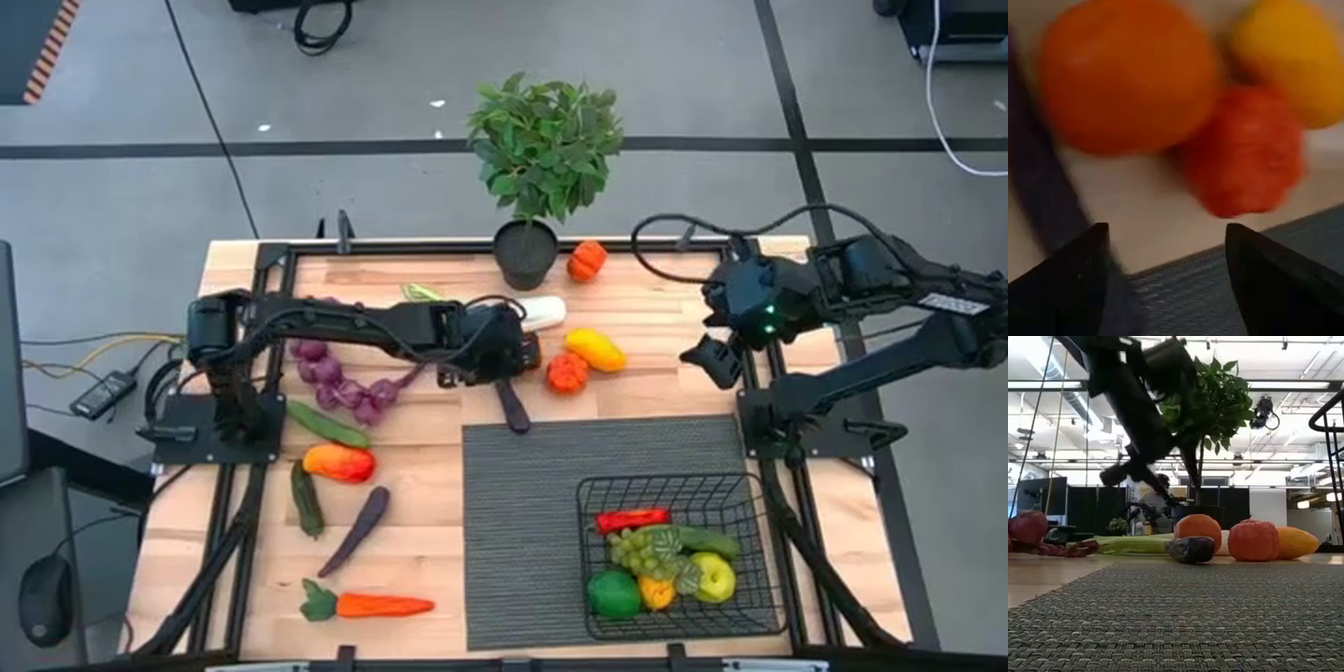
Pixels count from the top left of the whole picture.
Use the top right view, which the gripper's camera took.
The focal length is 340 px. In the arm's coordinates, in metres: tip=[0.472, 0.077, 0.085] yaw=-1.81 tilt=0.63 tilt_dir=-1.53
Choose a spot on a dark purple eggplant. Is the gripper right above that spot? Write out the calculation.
Dark purple eggplant: pixel (1034, 167)
Where the gripper would land: (1083, 200)
Error right in the picture ≈ -0.022 m
Error up in the picture ≈ 0.018 m
Picture right, in the arm's axes = (cos(yaw), sin(yaw)) = (cos(-1.81), sin(-1.81)) = (-0.237, -0.972)
Picture up, in the arm's axes = (-sin(yaw), cos(yaw)) = (0.972, -0.237)
Move = error right · picture right + error up · picture up = -0.022 · (-0.237, -0.972) + 0.018 · (0.972, -0.237) = (0.023, 0.017) m
Goal = tip + move = (0.472, 0.077) + (0.023, 0.017) = (0.495, 0.094) m
Length of the move = √(0.023² + 0.017²) = 0.029 m
Lined up (within 0.02 m)? 0.029 ≥ 0.02, so no
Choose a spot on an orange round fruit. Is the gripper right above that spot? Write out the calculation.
Orange round fruit: pixel (1124, 72)
Where the gripper would land: (1083, 200)
Error right in the picture ≈ -0.004 m
Error up in the picture ≈ 0.054 m
Picture right, in the arm's axes = (cos(yaw), sin(yaw)) = (cos(-1.81), sin(-1.81)) = (-0.237, -0.972)
Picture up, in the arm's axes = (-sin(yaw), cos(yaw)) = (0.972, -0.237)
Move = error right · picture right + error up · picture up = -0.004 · (-0.237, -0.972) + 0.054 · (0.972, -0.237) = (0.053, -0.009) m
Goal = tip + move = (0.472, 0.077) + (0.053, -0.009) = (0.525, 0.068) m
Length of the move = √(0.053² + (-0.009)²) = 0.054 m
Lined up (within 0.02 m)? 0.054 ≥ 0.02, so no
